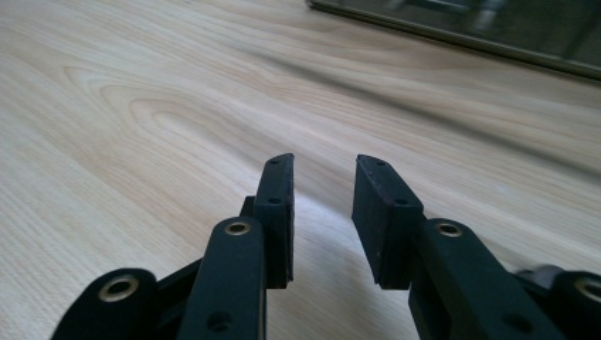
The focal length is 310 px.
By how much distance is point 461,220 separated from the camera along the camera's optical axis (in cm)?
12.5

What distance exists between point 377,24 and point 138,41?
0.585 ft

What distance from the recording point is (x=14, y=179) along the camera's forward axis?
0.159 m

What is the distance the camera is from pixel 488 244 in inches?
4.66

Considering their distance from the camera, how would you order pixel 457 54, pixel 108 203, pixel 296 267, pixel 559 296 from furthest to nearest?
pixel 457 54 → pixel 108 203 → pixel 296 267 → pixel 559 296

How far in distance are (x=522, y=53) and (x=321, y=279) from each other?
17.3 cm

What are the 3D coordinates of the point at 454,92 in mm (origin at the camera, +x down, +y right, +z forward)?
(-42, 85, 169)

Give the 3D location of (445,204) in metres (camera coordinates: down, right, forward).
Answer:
(0.015, 0.062, 0.130)

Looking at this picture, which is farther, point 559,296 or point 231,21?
point 231,21

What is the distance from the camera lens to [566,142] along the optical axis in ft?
0.471

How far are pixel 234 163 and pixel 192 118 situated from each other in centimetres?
4.5

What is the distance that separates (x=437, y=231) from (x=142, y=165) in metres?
0.142

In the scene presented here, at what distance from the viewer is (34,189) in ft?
0.502

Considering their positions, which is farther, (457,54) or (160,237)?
(457,54)

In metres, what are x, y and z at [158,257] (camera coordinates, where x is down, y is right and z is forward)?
(0.036, -0.058, 0.126)

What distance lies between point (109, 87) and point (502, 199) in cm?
23.2

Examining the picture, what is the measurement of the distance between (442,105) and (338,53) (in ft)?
0.246

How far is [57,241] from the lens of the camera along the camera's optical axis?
0.134 meters

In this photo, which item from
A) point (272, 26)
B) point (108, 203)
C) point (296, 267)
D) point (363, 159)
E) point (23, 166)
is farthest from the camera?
point (272, 26)

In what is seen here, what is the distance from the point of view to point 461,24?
0.634 ft

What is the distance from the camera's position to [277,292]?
0.114 meters

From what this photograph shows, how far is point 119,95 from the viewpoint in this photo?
0.194 m

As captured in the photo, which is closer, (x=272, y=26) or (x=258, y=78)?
(x=258, y=78)
